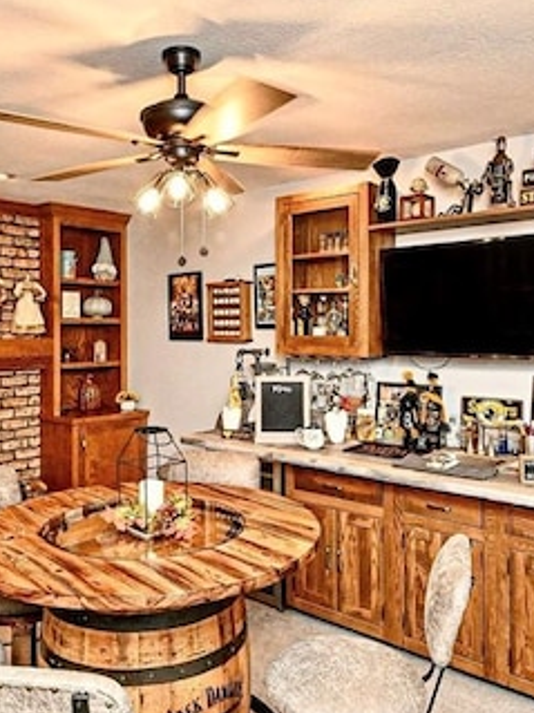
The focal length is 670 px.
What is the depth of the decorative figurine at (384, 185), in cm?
372.3
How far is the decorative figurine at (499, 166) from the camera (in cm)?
334.0
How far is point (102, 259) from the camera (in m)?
5.602
